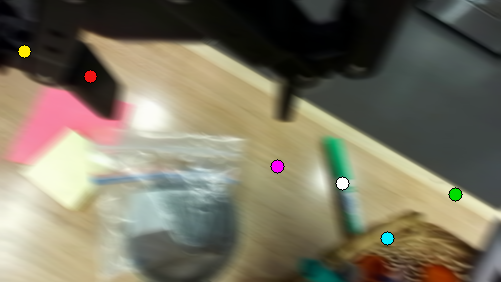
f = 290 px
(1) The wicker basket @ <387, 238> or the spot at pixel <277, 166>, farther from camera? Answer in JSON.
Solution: {"estimate": "spot at pixel <277, 166>"}
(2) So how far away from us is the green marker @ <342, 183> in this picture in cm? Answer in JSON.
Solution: {"estimate_cm": 28.9}
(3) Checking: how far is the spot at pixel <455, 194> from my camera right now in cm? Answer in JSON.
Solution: {"estimate_cm": 33.3}
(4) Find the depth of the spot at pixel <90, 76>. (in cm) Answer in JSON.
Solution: {"estimate_cm": 13.2}
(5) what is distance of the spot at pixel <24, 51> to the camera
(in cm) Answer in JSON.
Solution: {"estimate_cm": 10.8}
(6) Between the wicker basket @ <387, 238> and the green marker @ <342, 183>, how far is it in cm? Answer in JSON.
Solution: {"estimate_cm": 12.8}
